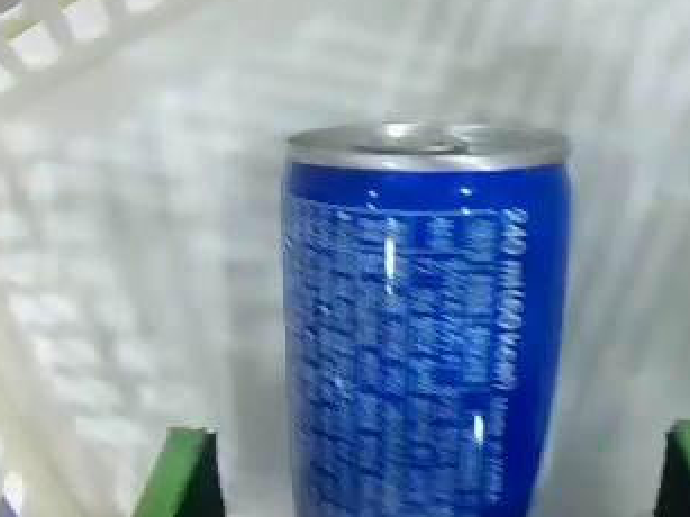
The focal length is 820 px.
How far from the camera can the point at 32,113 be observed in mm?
169

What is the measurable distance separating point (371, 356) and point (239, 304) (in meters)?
0.06

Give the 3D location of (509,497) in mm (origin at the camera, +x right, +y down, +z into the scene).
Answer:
(28, 41, 133)

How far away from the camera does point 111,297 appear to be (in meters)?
0.18

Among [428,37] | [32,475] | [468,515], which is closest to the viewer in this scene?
[468,515]

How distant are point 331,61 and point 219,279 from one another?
0.175 feet

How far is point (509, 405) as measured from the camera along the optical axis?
0.422 feet

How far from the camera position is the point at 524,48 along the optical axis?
0.527 feet

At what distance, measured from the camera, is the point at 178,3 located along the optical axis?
156mm

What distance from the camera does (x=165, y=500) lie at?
11.6cm

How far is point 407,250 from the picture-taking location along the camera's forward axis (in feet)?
0.40

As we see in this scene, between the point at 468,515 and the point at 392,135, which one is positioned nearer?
the point at 468,515

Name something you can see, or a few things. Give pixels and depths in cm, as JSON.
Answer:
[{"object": "standing blue can", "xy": [423, 416], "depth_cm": 12.7}]

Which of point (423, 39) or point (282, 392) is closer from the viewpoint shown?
point (423, 39)

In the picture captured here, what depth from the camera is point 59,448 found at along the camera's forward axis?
0.19 m

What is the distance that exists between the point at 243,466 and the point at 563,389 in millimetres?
77

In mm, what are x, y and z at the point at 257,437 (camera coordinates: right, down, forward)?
(-21, 42, 188)

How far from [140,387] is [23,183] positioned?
5.4cm
